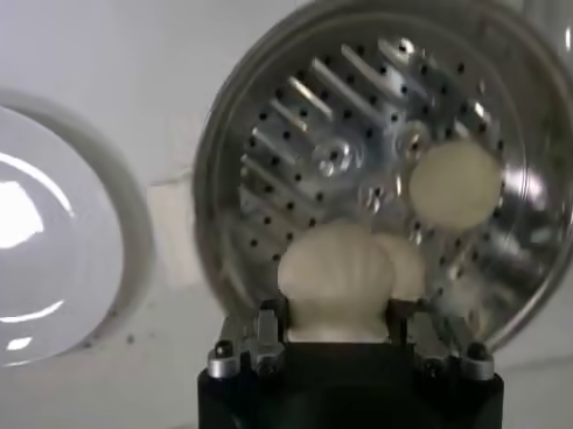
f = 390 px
| further back: point (356, 134) or point (180, 104) | Point (180, 104) |
| depth gap point (117, 106) vs point (381, 156) | 118 mm |
| depth at point (30, 335) | 515 mm |
| point (65, 224) range from camera | 480 mm |
| point (219, 255) camera depth | 301 mm |
